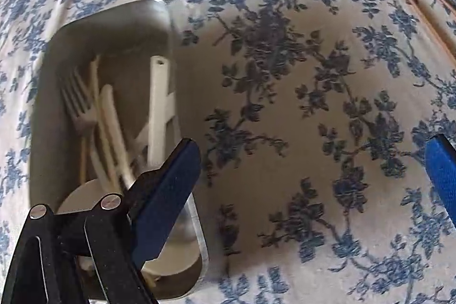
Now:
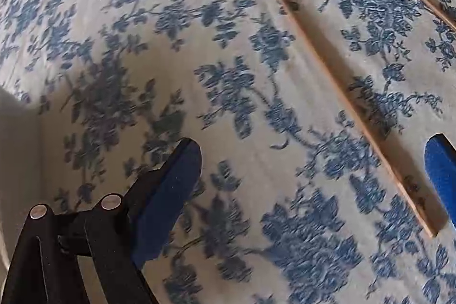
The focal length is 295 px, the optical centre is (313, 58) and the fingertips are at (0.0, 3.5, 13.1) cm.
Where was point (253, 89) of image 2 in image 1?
[397, 48]
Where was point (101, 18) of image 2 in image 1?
out of view
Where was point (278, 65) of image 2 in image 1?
[411, 35]
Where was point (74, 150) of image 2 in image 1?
[236, 77]
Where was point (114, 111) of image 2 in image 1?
[282, 49]
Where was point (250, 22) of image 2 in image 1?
[387, 5]
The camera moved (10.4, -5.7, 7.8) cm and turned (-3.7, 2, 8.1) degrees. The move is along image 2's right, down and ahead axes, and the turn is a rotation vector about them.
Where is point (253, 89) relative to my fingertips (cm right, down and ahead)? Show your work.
Match in image 1: (397, 48)
Lens distortion: small
Corrected for the turn = (397, 48) rotated by (3.7, -2, -8.1) degrees = (383, 18)
Disparity in x = 383 − 253 = 130 px
Pixels from centre = 383 − 313 = 70 px
Depth = (focal length × move right − pixels from centre × move ahead) / disparity = (295 × 10.4 − 70 × 7.8) / 130 = (3068 − 546) / 130 = 2522 / 130 = 19.4 cm
Right of the camera = (x − centre x) × depth / focal length = (253 − 313) × 19.4 / 295 = -3.9 cm
Down from the camera = (y − centre y) × depth / focal length = (89 − 58) × 19.4 / 295 = 2.0 cm
From the fingertips = (right, down, depth) − fingertips = (-3.9, 2.0, 19.4) − (0.0, 3.5, 13.1) = (-3.9, -1.5, 6.3) cm
Between the fingers? no
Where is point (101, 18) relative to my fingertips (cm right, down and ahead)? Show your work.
Match in image 1: out of view, so can't triangulate
Depth ≈ 22.0 cm
Right of the camera ≈ -19.7 cm
Down from the camera ≈ -3.7 cm
From the fingertips = (right, down, depth) − fingertips = (-19.7, -3.7, 22.0) − (0.0, 3.5, 13.1) = (-19.7, -7.2, 8.9) cm
Between the fingers? no
